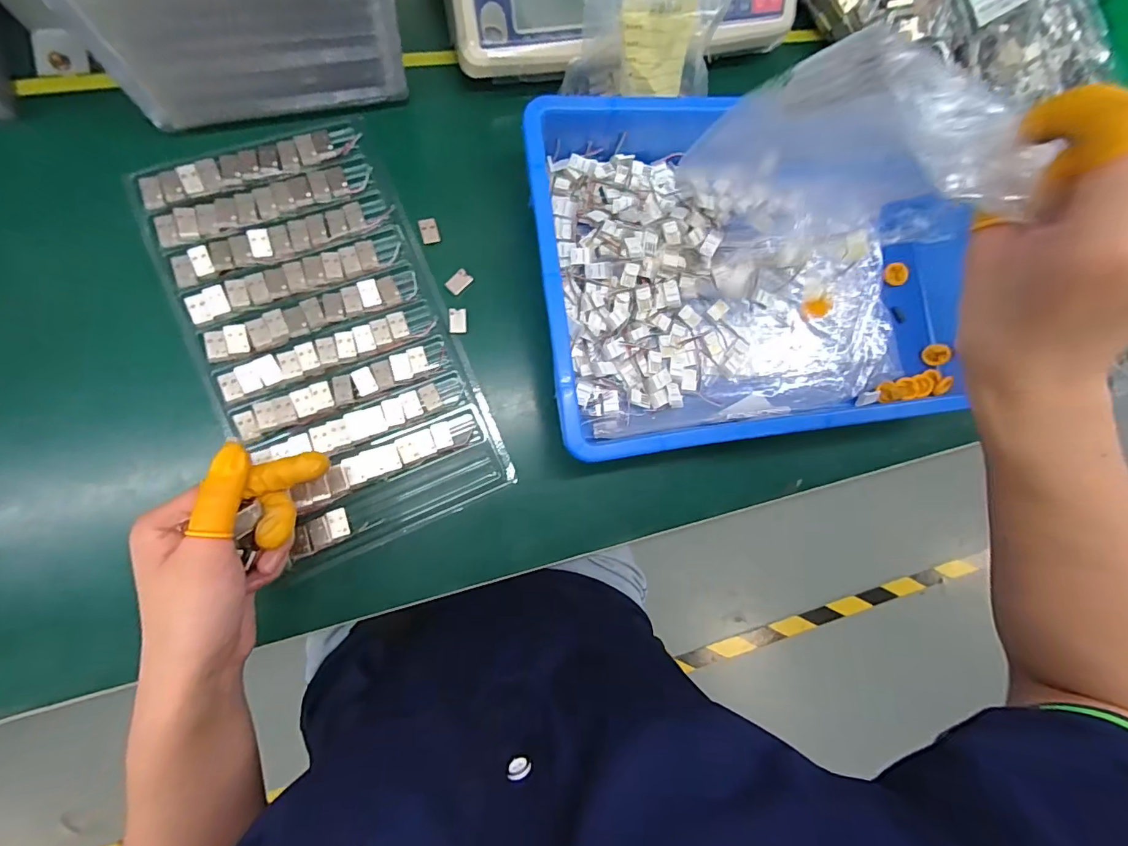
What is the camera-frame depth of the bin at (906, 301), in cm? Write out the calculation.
Edge pixels: (539, 267), (963, 267)
Actual span across the view: about 31.7 cm
Span in the image = 963 - 539 = 424 px
Focal length: about 490 px
Depth = focal length * actual span / span in the image = 490 * 31.7 / 424 = 36.6 cm
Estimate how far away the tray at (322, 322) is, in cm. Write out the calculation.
Edge pixels: (241, 145), (409, 532)
Actual span across the view: about 29.3 cm
Span in the image = sqrt((409 - 241)^2 + (532 - 145)^2) = 422 px
Depth = focal length * actual span / span in the image = 490 * 29.3 / 422 = 34.0 cm
